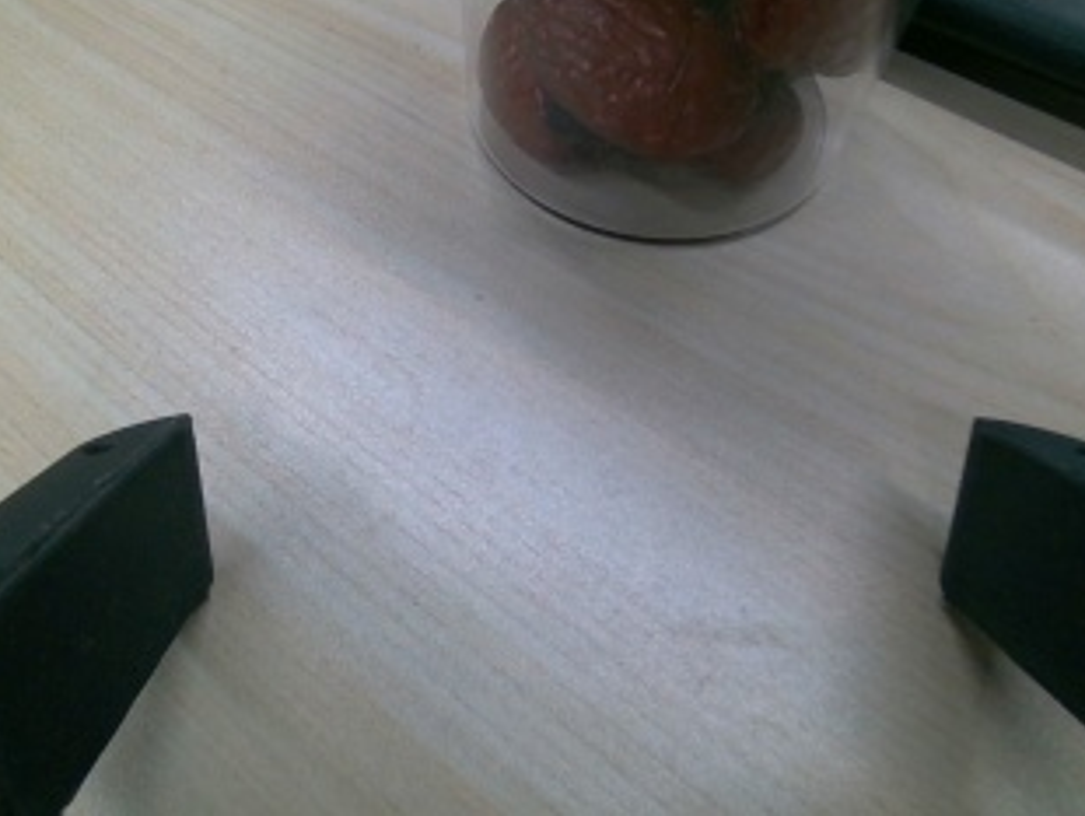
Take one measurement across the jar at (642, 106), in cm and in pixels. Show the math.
Real size ≈ 5.6 cm
Opposite edges: (477, 106), (855, 106)
Apparent size = 855 − 477 = 378 px
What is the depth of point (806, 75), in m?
0.10
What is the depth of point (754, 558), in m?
0.10
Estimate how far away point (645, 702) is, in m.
0.09
